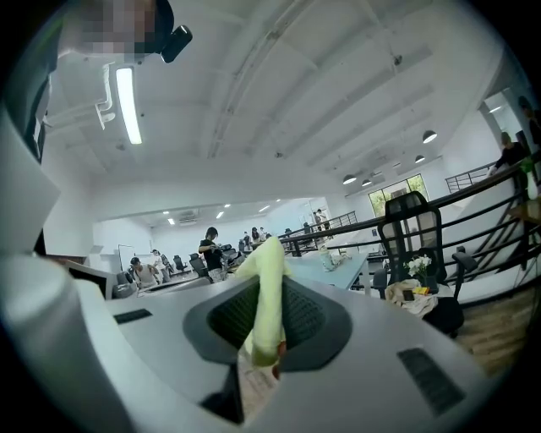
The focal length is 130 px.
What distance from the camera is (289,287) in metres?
0.08

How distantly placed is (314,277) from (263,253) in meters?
0.98

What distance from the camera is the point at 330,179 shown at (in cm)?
571.5

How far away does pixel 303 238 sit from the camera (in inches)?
73.05

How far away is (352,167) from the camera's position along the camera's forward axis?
17.977 ft

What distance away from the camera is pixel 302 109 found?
8.488ft

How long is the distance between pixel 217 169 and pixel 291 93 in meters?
2.52

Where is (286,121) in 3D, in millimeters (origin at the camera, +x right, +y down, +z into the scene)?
(425, -2340, 2894)

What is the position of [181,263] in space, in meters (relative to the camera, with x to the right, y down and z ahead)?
(-4.150, 2.451, 4.898)

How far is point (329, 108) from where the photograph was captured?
2.63 m

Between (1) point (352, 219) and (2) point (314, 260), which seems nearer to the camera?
(2) point (314, 260)

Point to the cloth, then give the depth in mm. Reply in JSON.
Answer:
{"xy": [263, 296], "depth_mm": 84}

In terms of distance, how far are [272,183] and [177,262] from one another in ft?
18.10

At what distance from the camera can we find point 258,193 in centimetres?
359.5

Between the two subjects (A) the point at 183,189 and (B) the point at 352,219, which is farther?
(B) the point at 352,219

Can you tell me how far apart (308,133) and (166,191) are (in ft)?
13.53

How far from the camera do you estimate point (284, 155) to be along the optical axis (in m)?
4.28

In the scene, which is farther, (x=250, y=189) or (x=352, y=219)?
(x=352, y=219)
